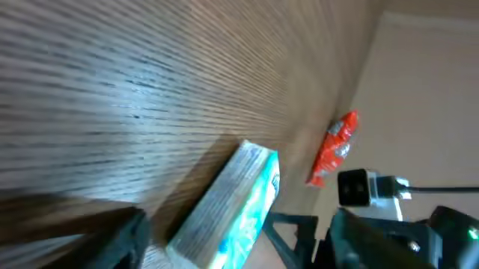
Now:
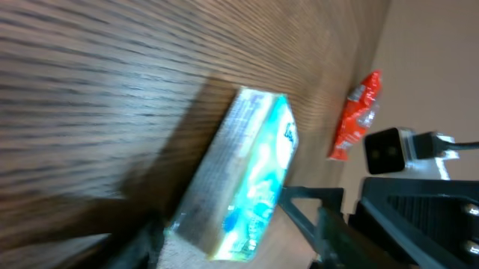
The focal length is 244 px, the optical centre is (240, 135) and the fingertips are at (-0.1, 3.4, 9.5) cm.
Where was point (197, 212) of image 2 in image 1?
[197, 234]
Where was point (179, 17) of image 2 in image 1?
[211, 97]
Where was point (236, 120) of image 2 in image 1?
[237, 164]
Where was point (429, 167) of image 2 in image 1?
[389, 204]
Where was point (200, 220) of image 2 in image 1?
[198, 241]
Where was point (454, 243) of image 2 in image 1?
out of view
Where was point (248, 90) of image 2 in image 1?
[249, 143]
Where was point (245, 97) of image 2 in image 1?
[246, 148]
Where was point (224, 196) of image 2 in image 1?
[223, 223]
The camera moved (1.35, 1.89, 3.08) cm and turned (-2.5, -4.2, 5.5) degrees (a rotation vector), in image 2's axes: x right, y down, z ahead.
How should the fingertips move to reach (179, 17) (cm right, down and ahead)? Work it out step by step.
Match in image 1: (211, 97)
Lens distortion: small
With the camera's turn undone = (211, 97) rotated by (2.5, 4.2, -5.5) degrees = (225, 88)
Disparity in y = 88 - 17 = 71 px
Pixels from centre = 88 - 135 = -47 px
Depth = (focal length × move down - pixels from centre × move ahead) / disparity = (244 × 1.89 - (-47) × 3.08) / 71 = (461.16 - (-144.76)) / 71 = 605.92 / 71 = 8.5 cm
Right of the camera = (x - centre x) × depth / focal length = (179 - 240) × 8.5 / 244 = -2.1 cm
Down from the camera = (y - centre y) × depth / focal length = (17 - 135) × 8.5 / 244 = -4.1 cm
From the fingertips = (right, down, depth) - fingertips = (-2.1, -4.1, 8.5) - (-0.1, 3.4, 9.5) = (-2.0, -7.5, -1.0) cm
Between the fingers? no
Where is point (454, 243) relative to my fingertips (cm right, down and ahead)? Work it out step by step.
Match in image 1: out of view, so can't triangulate
Depth by eye ≈ 13.4 cm
Right of the camera ≈ 11.9 cm
Down from the camera ≈ 6.1 cm
From the fingertips = (right, down, depth) - fingertips = (11.9, 6.1, 13.4) - (-0.1, 3.4, 9.5) = (12.0, 2.7, 3.9) cm
Between the fingers? no
